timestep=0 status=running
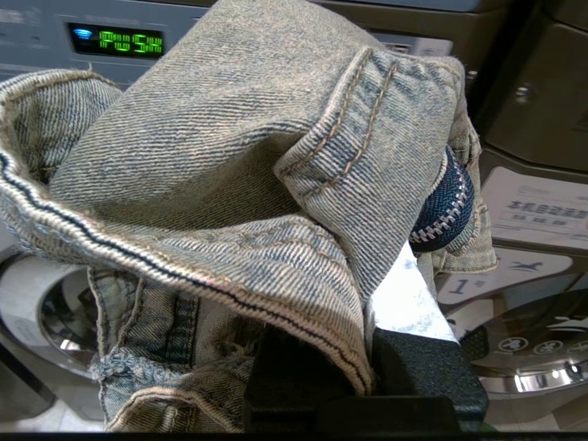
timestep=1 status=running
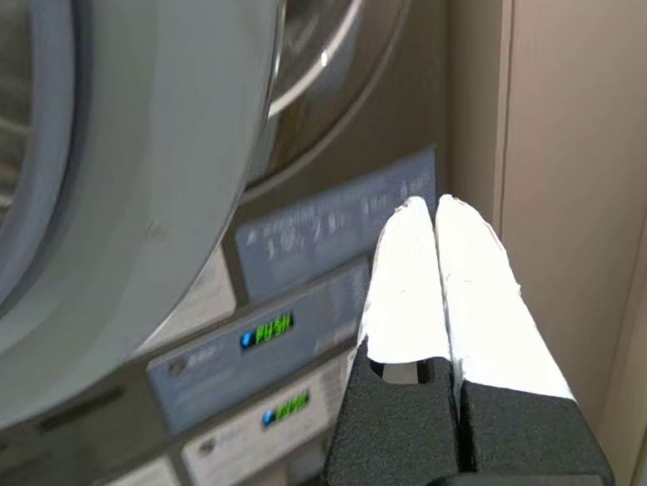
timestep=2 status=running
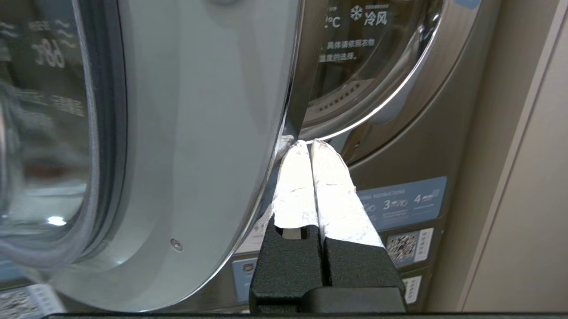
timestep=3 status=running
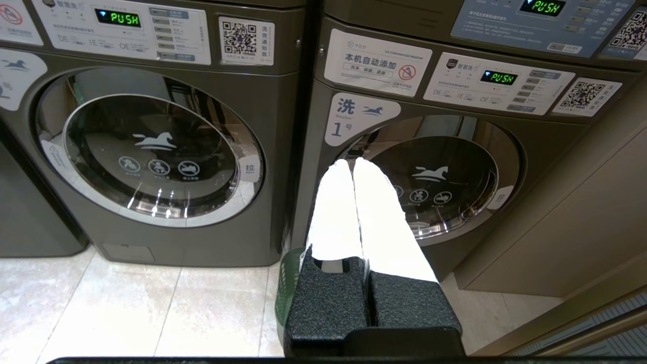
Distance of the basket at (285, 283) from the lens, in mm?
1065 mm
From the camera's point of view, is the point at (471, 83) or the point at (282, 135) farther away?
The point at (282, 135)
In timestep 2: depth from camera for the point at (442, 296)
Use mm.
661 mm
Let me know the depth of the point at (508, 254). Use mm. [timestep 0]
530 mm
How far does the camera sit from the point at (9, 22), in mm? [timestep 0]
295 mm
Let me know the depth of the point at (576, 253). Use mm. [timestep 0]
521 mm
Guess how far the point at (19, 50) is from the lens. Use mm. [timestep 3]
611 mm
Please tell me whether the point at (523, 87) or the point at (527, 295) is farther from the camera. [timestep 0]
The point at (527, 295)
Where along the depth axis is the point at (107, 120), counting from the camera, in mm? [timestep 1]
239 mm
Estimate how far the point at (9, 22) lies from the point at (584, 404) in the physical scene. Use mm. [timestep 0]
1499 mm
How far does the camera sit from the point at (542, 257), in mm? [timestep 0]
529 mm
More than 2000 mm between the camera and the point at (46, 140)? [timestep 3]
Nope
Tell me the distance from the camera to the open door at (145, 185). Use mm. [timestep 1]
252 mm
